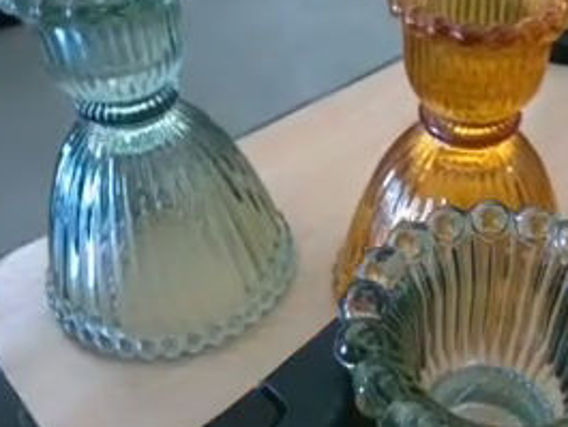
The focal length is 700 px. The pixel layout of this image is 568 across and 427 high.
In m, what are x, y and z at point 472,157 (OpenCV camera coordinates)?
(0.043, -0.013, 0.153)

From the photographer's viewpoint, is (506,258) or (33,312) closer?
(506,258)

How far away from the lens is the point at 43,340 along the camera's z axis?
19.5 cm

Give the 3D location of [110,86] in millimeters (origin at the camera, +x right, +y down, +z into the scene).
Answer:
(-36, -27, 158)

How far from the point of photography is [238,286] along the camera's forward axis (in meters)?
0.190

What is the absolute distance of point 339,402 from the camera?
0.072 m

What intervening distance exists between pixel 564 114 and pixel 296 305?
134 millimetres

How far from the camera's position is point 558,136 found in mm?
241

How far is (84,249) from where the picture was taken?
182mm

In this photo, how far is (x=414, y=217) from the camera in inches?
6.42

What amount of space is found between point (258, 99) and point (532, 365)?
78.59 inches

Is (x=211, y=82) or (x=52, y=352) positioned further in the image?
(x=211, y=82)

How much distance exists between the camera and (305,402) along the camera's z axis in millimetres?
72

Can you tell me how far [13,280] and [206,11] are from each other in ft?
7.805

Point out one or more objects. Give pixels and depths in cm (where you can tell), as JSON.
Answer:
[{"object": "amber holder", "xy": [468, 108], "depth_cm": 14.0}, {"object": "clear-grey glass holder", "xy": [496, 380]}]

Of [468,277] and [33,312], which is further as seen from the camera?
[33,312]

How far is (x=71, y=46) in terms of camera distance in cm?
14.9
